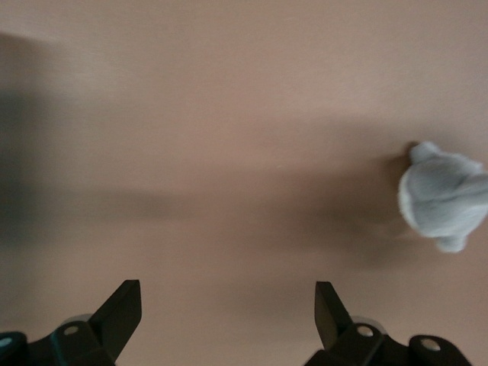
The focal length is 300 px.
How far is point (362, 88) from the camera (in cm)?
29.5
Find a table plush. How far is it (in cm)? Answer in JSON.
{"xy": [443, 197], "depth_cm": 26.6}
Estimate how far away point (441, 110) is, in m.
0.312
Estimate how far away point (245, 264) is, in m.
0.335
